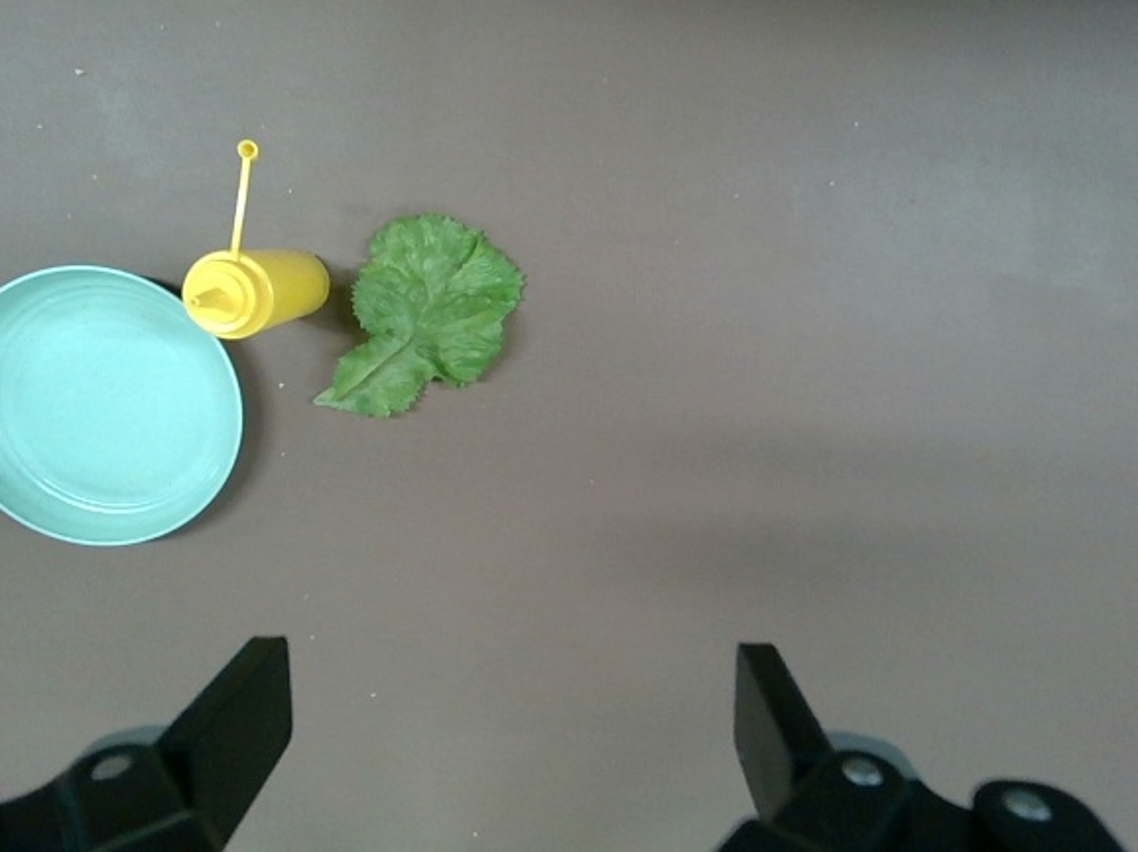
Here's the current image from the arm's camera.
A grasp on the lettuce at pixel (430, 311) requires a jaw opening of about 10.8 cm.
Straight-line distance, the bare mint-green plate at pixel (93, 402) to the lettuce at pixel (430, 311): 24.9 cm.
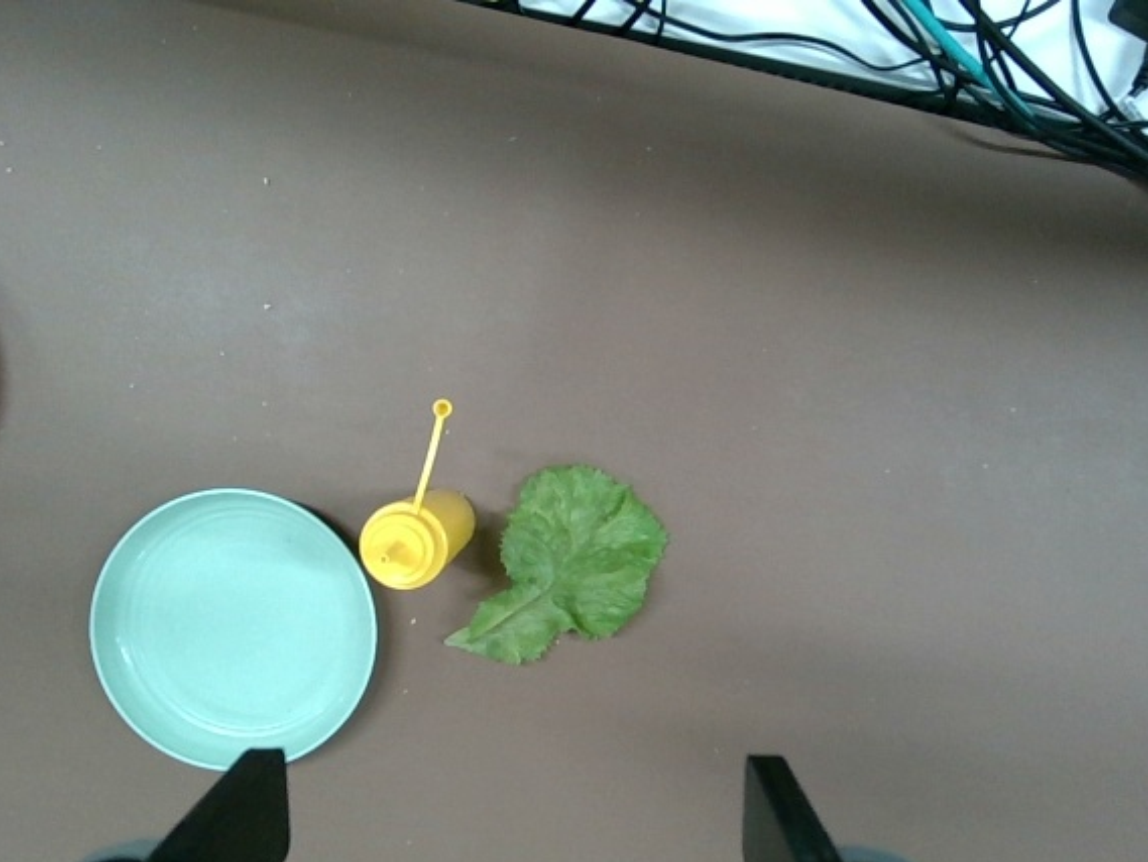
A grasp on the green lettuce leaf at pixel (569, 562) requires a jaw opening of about 10.4 cm.
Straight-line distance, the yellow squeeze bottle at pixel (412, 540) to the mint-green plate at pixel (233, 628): 22.7 cm.
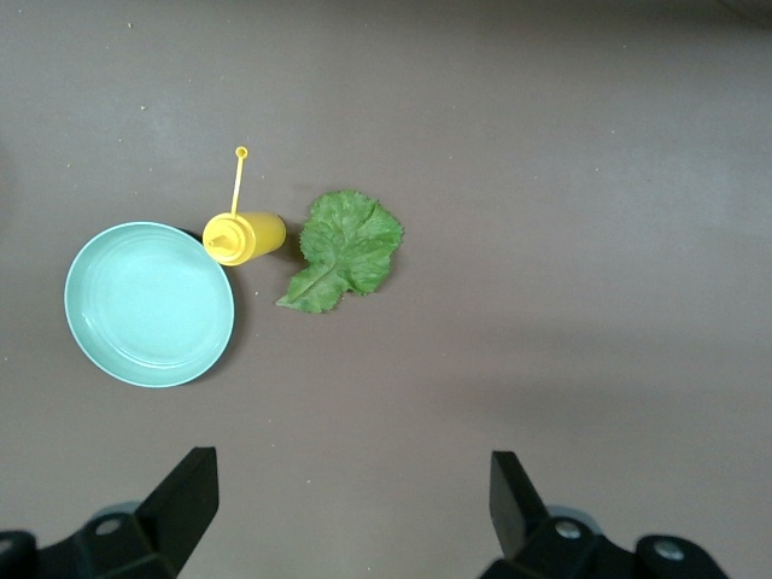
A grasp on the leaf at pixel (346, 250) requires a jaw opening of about 10.7 cm.
